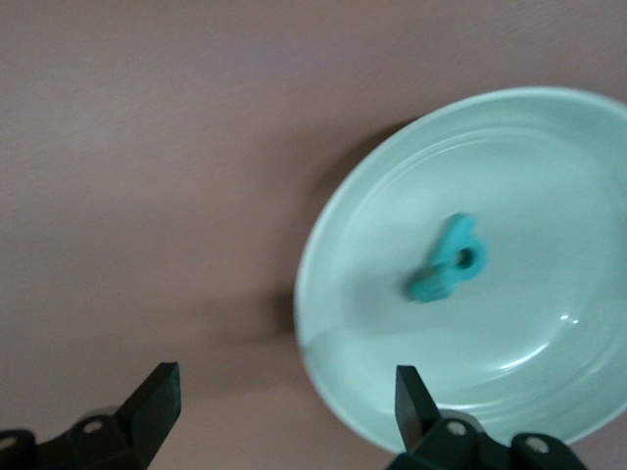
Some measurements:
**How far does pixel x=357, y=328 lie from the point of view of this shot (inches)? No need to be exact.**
8 in

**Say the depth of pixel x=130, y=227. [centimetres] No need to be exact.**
19 cm

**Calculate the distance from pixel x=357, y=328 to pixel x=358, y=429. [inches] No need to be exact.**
2 in

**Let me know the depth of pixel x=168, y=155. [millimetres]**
182 mm

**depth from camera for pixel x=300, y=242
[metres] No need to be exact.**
0.20 m

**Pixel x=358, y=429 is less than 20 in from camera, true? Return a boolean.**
true

